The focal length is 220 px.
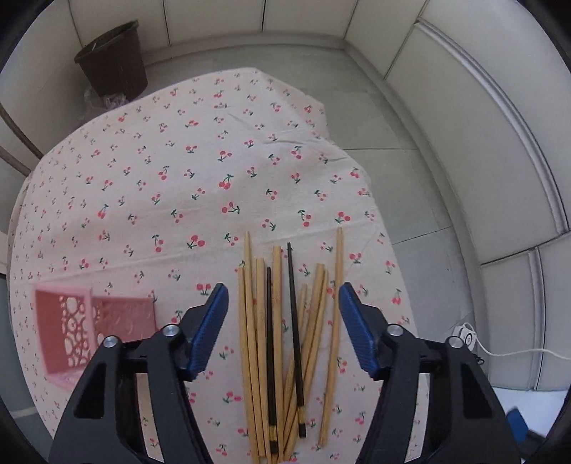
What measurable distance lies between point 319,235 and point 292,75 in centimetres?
75.5

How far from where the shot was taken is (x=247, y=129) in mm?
236

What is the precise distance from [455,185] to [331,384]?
24.93 inches

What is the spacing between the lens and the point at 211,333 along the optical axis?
8.5 centimetres

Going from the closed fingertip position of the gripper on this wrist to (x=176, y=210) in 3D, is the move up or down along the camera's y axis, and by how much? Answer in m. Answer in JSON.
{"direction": "up", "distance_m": 0.057}

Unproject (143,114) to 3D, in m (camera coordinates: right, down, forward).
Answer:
(-0.200, -0.167, 0.229)

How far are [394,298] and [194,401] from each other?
23.2cm

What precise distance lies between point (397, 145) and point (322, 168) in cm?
55.8

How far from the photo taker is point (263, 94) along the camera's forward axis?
0.843ft

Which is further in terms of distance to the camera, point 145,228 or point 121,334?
point 145,228

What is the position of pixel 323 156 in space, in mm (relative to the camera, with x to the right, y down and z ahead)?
(44, -89, 243)

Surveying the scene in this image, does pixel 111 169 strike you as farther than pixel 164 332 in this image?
Yes

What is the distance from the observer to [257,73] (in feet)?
0.897

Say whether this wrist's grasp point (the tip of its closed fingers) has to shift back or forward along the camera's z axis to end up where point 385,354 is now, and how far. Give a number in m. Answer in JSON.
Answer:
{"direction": "back", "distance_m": 0.064}

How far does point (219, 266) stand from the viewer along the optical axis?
0.195m

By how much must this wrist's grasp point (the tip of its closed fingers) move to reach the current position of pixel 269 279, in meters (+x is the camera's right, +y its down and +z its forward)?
(-0.015, 0.007, 0.065)

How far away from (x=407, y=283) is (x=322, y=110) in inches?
17.75

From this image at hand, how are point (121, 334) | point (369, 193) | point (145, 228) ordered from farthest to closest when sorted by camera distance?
point (369, 193) > point (145, 228) > point (121, 334)

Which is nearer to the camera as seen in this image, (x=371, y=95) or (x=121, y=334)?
(x=121, y=334)

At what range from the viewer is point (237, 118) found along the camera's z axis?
24.0 centimetres

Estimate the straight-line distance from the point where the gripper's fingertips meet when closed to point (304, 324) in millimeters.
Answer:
79

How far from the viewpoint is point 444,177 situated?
0.549 m

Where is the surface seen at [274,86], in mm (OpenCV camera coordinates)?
(-17, -219, 276)

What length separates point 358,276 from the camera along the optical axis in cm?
21.0

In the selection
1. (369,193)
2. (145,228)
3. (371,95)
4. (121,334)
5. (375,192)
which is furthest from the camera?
(371,95)

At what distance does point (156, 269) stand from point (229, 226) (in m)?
0.085

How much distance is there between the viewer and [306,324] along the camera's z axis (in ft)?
0.620
